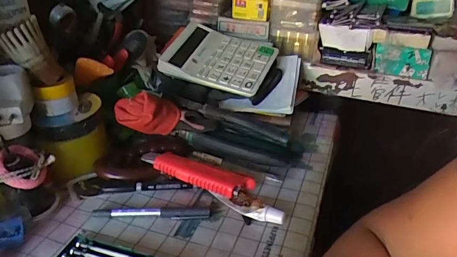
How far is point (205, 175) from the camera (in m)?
0.48
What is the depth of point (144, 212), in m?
0.44
